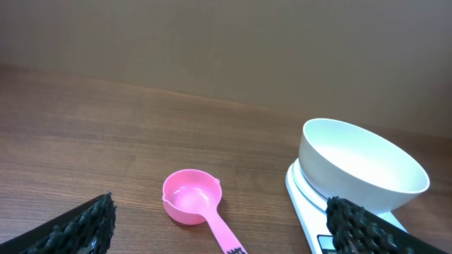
Find the left/right offset of the white bowl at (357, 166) relative to the tips of the gripper. No need to be exact. 0.22 m right
Fingertips to the white scale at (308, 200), what's the distance? No need to be exact. approximately 0.27 m
Operator check: the pink scoop left or right of TCP? left
How much reach is still needed along the approach axis to get level with the white bowl? No need to be exact. approximately 0.24 m
